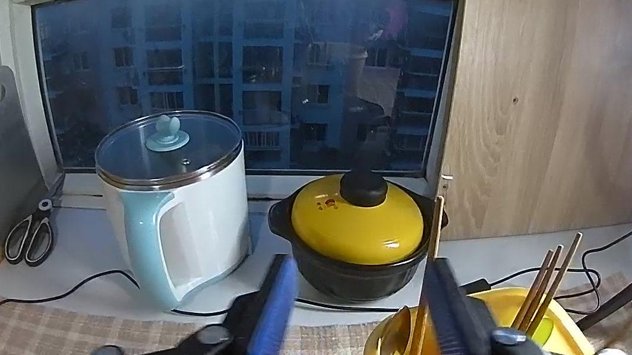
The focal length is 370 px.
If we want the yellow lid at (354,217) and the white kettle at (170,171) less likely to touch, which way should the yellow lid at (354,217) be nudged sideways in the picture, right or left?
right
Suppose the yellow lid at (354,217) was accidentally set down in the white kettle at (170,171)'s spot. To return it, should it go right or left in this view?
right
